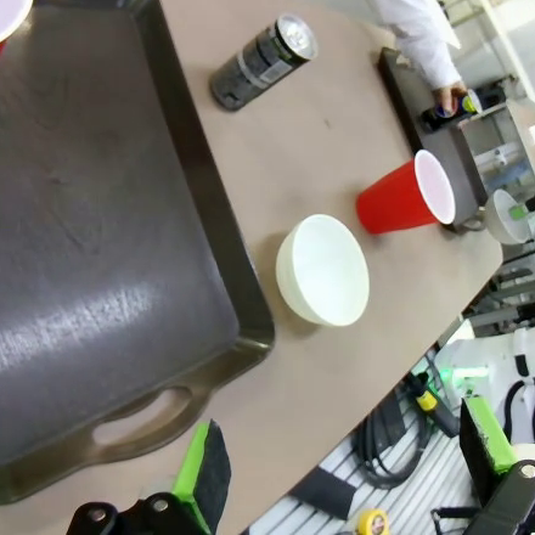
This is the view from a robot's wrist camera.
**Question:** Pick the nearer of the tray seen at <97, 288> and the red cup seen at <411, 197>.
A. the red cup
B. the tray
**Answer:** B

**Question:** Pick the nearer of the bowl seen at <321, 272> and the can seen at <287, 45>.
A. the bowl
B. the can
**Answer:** B

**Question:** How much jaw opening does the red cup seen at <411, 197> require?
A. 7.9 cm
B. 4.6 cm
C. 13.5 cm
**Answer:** A

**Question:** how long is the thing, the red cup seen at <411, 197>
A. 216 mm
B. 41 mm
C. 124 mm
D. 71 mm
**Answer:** C

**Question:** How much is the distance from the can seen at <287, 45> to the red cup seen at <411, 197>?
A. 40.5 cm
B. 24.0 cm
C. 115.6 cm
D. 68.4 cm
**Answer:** B

